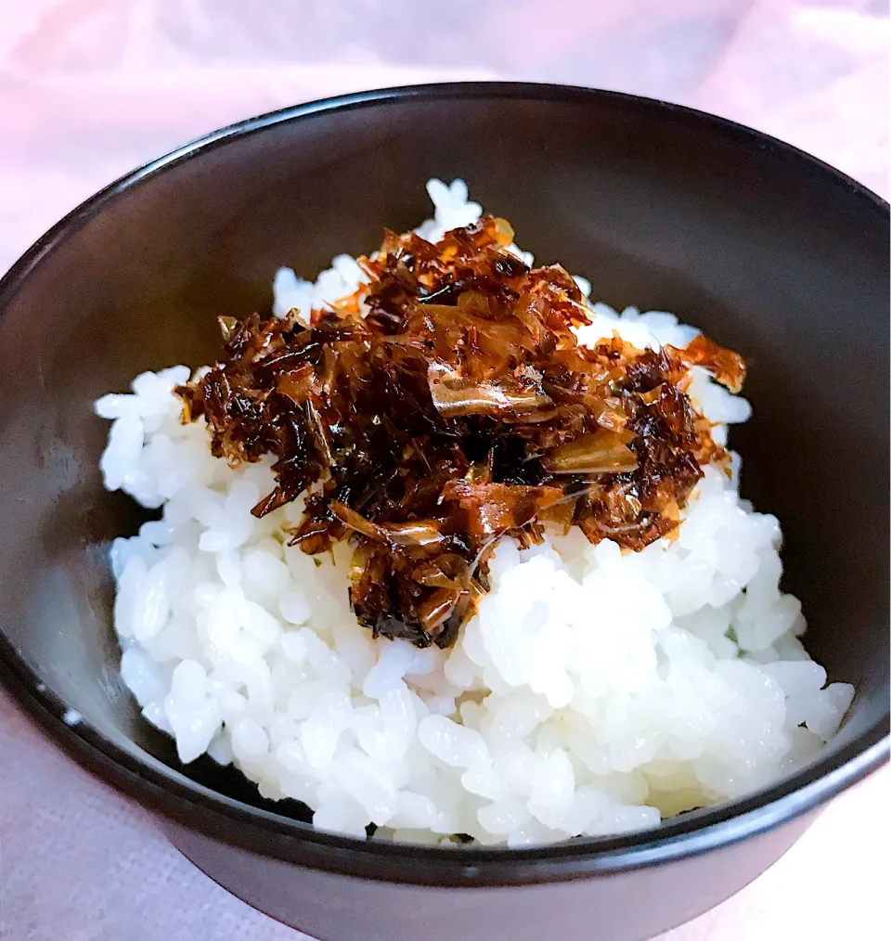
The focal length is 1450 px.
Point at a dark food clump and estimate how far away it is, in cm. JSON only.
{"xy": [456, 423], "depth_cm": 15.4}
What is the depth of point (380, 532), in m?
0.148
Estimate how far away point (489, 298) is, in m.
0.162
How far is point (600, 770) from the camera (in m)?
0.151
